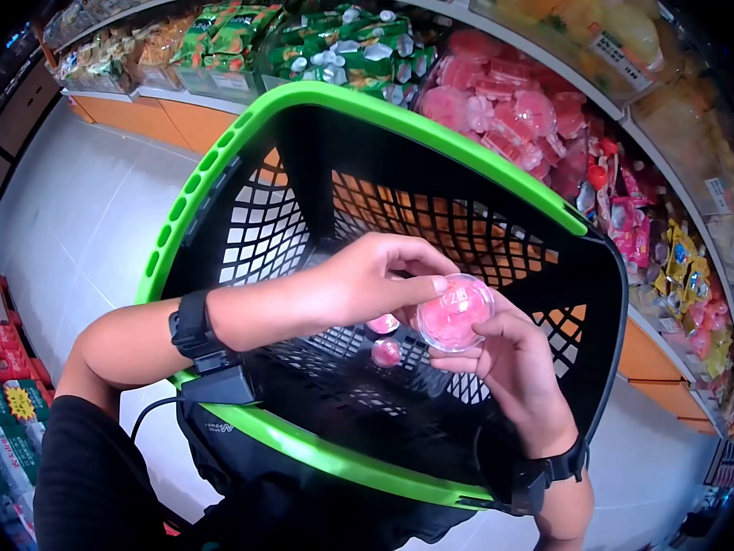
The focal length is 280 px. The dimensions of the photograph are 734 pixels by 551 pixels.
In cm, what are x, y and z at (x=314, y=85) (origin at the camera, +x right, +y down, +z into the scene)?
(-6.0, -22.3, 27.2)

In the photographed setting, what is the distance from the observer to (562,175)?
0.343m

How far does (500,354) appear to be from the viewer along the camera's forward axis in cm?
23.4

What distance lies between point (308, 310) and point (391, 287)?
60 millimetres

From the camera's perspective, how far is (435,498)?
205mm

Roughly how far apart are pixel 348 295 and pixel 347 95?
0.783 ft

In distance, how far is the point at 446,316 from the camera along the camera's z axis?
0.774 feet

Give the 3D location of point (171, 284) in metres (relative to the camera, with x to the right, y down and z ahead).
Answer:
(-0.218, 0.009, 0.260)

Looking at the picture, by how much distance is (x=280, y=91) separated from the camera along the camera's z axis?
271 millimetres

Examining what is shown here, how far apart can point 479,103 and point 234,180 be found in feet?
1.159

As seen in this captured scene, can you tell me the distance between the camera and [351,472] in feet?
0.675

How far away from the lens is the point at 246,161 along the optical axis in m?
0.310

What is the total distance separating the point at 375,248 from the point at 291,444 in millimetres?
182

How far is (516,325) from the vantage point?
0.197m

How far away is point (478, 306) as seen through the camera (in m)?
0.234

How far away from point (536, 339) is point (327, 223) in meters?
0.482

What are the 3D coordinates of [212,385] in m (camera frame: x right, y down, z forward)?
(-0.119, 0.085, 0.183)

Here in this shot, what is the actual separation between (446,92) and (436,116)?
38mm
